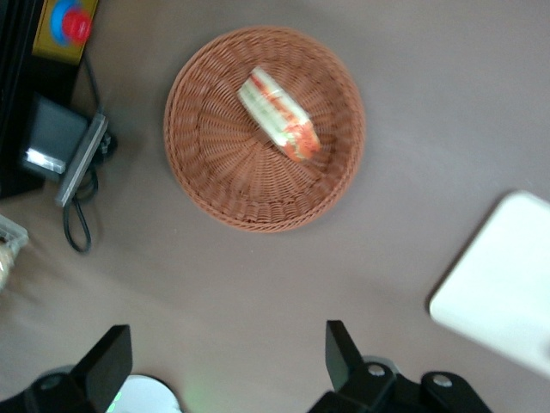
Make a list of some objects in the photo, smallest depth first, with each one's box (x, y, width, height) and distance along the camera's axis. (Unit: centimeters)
- wrapped sandwich: [238, 67, 83, 95], 40.7 cm
- red emergency stop button: [62, 8, 30, 37], 43.3 cm
- brown wicker basket: [164, 27, 201, 205], 54.1 cm
- white rectangular board: [430, 192, 120, 186], 59.4 cm
- clear plastic container: [0, 215, 28, 76], 59.7 cm

